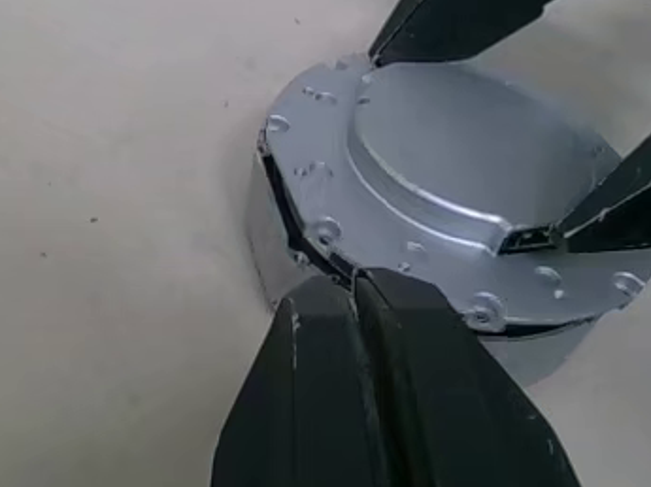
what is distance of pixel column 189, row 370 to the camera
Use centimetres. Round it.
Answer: 13 centimetres
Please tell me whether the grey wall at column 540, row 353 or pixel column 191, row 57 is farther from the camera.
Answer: pixel column 191, row 57
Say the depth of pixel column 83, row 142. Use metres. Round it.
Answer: 0.16 metres
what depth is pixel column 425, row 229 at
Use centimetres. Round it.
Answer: 14 centimetres
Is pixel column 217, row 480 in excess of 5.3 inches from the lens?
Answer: nope
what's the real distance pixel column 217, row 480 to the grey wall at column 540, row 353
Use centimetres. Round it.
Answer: 9 centimetres
